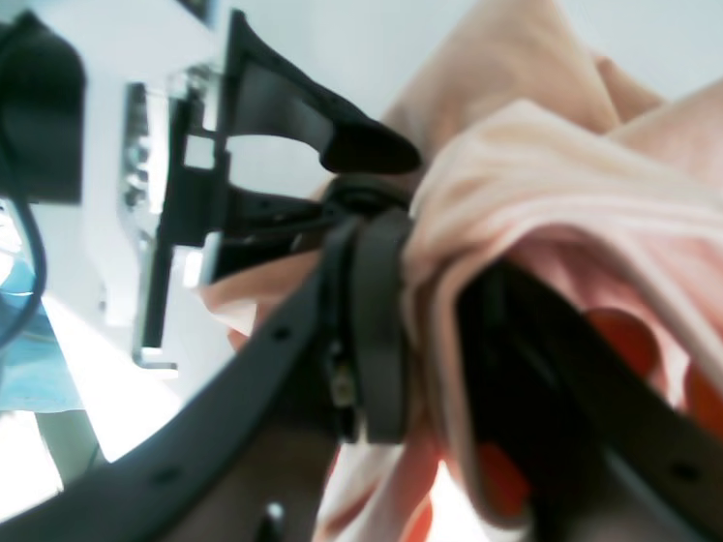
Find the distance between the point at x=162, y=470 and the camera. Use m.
0.062
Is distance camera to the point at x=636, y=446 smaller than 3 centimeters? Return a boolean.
False
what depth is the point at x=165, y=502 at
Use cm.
5.7
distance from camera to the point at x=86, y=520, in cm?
5.6
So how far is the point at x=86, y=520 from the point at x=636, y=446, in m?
0.059
